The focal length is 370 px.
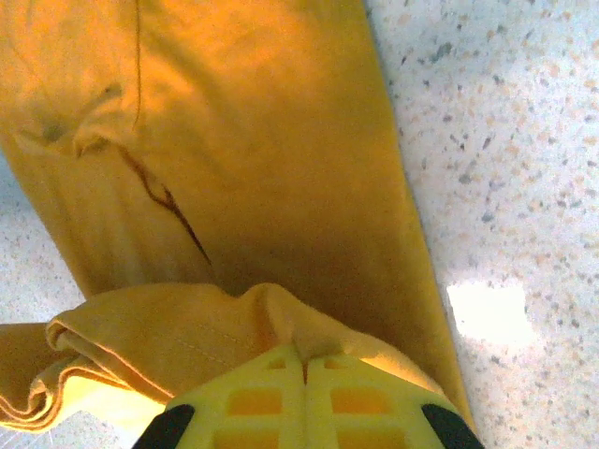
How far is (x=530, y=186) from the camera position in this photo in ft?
0.413

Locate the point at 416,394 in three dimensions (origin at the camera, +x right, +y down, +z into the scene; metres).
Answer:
(0.021, 0.030, 0.066)

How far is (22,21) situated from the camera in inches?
6.50

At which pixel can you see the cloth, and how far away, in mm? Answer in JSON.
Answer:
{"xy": [253, 317], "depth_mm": 115}

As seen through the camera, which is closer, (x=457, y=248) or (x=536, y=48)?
(x=536, y=48)

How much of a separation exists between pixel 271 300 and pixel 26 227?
22.6cm

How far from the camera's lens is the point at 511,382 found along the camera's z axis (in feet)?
0.526

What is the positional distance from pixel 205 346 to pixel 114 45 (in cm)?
12.5

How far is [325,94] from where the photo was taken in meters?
0.132

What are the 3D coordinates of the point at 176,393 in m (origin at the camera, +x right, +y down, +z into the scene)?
(-0.035, 0.046, 0.101)

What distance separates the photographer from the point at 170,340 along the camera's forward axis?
0.368 feet

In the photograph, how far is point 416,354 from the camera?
0.534 ft

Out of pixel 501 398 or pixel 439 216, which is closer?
pixel 439 216

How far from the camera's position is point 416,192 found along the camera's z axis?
141 millimetres

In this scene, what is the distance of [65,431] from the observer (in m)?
0.373

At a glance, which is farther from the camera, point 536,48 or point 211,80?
point 211,80

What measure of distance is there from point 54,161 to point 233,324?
0.150m

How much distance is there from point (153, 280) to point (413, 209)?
146 mm
